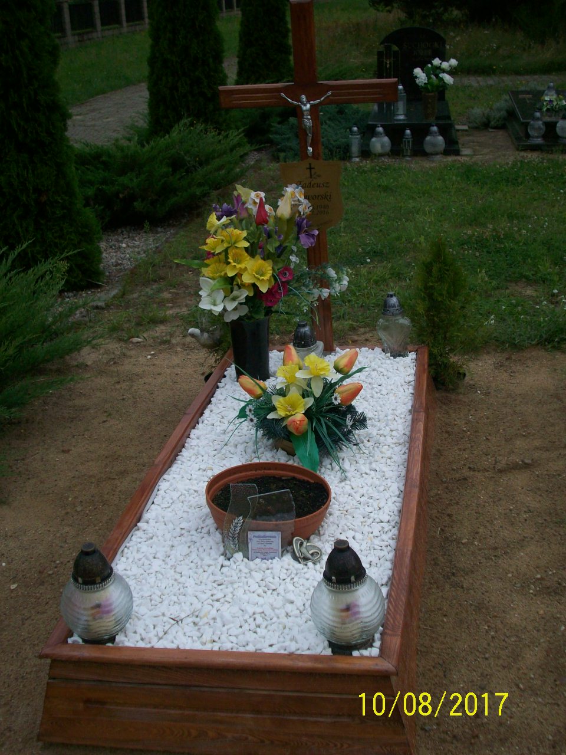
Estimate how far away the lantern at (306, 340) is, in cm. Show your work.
Opposite edges: (299, 320), (320, 356)
Real size ~ 15.2 cm
Size in pixels = sqrt((320 - 299)**2 + (356 - 320)**2) = 42 px
Focal length ~ 1000 px
Distance = focal length * real size / size in pixels = 1000 * 15.2 / 42 = 361.9 cm
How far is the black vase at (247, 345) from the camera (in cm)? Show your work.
Opposite edges: (263, 317), (264, 381)
Real size ~ 23.5 cm
Size in pixels = sqrt((264 - 263)**2 + (381 - 317)**2) = 64 px
Distance = focal length * real size / size in pixels = 1000 * 23.5 / 64 = 367.2 cm
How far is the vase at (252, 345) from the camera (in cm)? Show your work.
Opposite edges: (263, 317), (264, 381)
Real size ~ 23.7 cm
Size in pixels = sqrt((264 - 263)**2 + (381 - 317)**2) = 64 px
Distance = focal length * real size / size in pixels = 1000 * 23.7 / 64 = 370.3 cm
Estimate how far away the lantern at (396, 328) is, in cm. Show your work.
Opposite edges: (393, 292), (385, 353)
Real size ~ 23.4 cm
Size in pixels = sqrt((393 - 385)**2 + (353 - 292)**2) = 62 px
Distance = focal length * real size / size in pixels = 1000 * 23.4 / 62 = 377.4 cm
